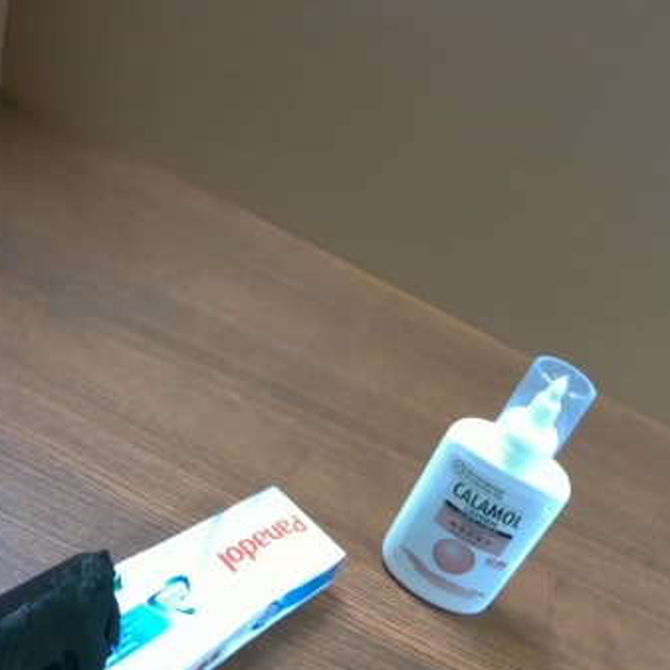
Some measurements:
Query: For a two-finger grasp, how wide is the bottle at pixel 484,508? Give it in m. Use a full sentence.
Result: The real-world width of the bottle at pixel 484,508 is close to 0.063 m.
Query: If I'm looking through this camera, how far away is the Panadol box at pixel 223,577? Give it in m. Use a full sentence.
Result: The range from the camera to the Panadol box at pixel 223,577 is 0.251 m.
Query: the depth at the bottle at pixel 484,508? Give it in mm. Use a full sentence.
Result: Relative to the camera, the bottle at pixel 484,508 sits at a depth of 289 mm.
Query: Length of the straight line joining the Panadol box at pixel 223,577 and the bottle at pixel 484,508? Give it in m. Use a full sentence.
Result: The bottle at pixel 484,508 lies at a distance from the Panadol box at pixel 223,577 of about 0.114 m.
